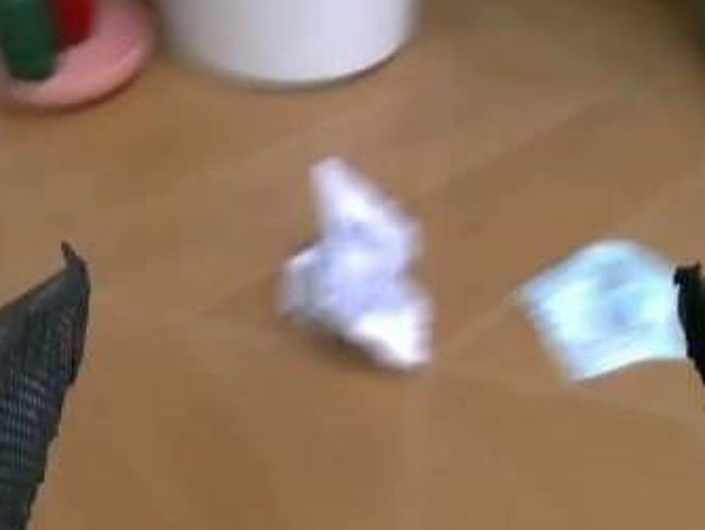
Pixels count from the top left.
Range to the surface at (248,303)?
~601 mm
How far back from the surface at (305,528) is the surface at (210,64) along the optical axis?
~366 mm
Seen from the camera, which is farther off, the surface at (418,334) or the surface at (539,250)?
The surface at (539,250)
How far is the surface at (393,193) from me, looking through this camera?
~712 mm
